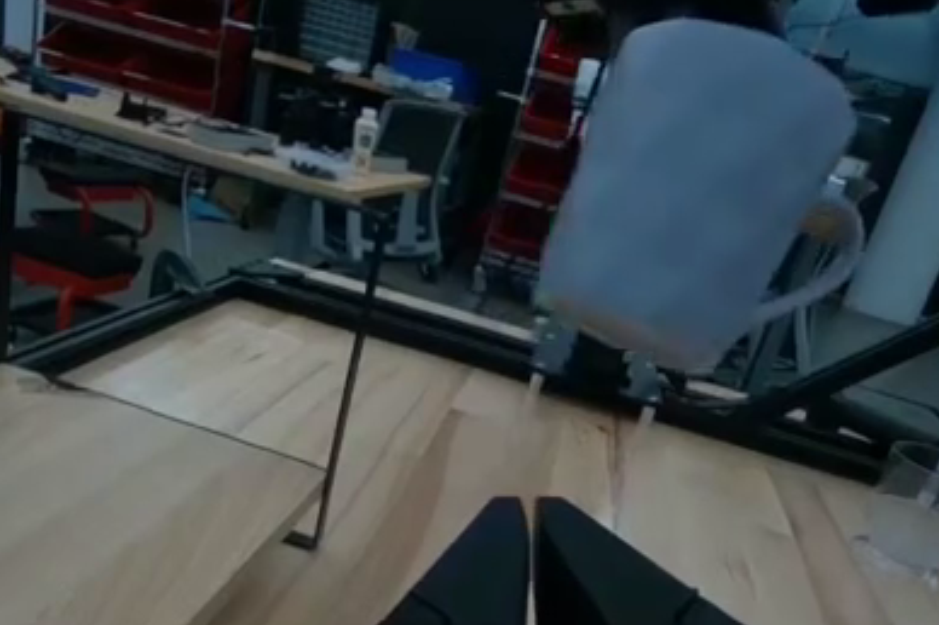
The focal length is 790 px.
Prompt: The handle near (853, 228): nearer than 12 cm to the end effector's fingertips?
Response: No

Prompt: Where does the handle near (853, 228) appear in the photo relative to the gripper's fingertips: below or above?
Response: Above

